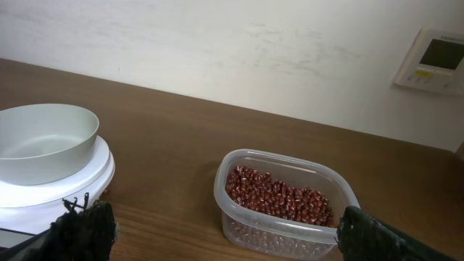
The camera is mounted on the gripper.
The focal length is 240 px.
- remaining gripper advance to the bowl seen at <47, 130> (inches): 8.3
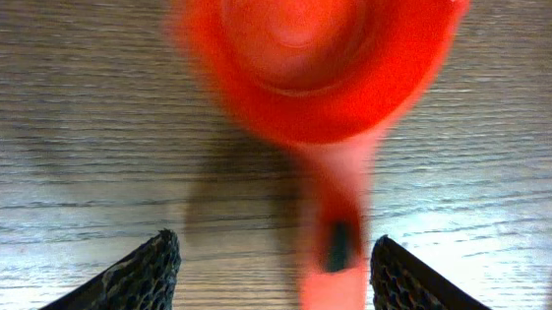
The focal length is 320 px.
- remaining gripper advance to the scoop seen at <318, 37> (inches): 1.1
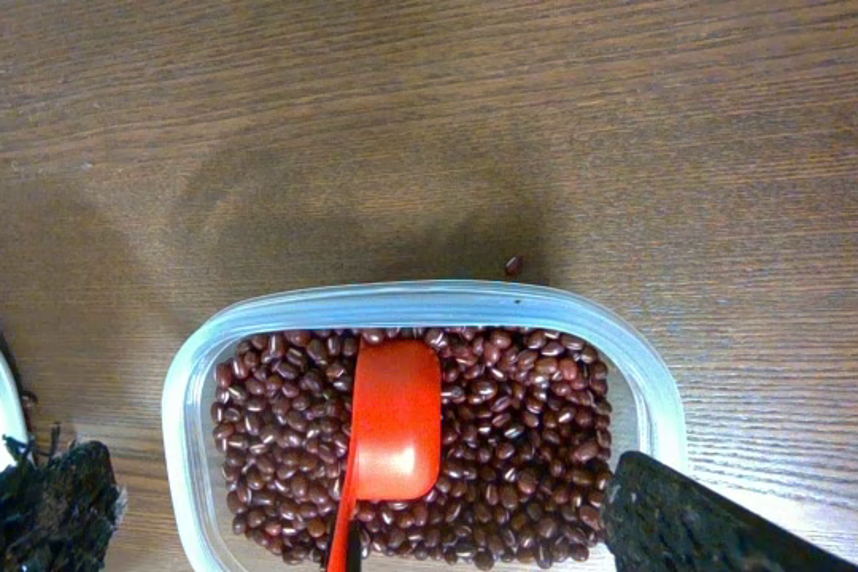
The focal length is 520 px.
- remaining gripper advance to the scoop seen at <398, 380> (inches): 2.5
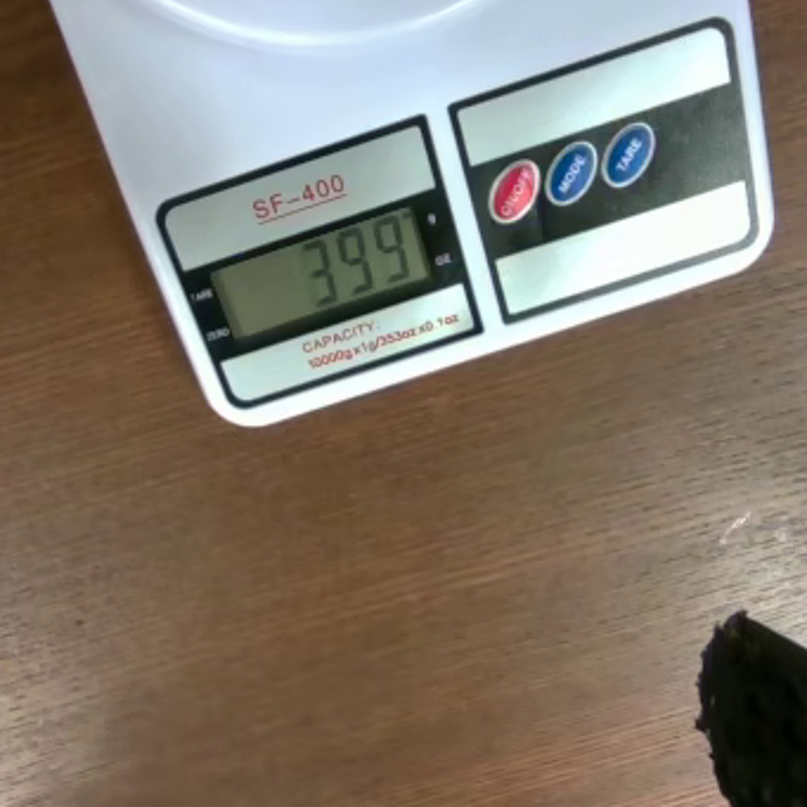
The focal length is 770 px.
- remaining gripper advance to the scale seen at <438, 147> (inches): 4.6
